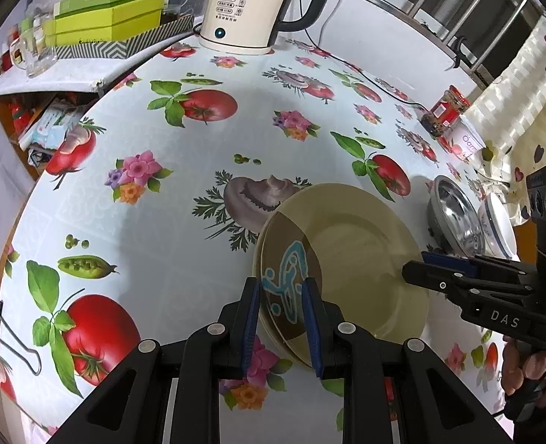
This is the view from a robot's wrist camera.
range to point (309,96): 304mm
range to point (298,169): 221mm
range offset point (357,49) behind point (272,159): 291mm
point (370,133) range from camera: 306mm
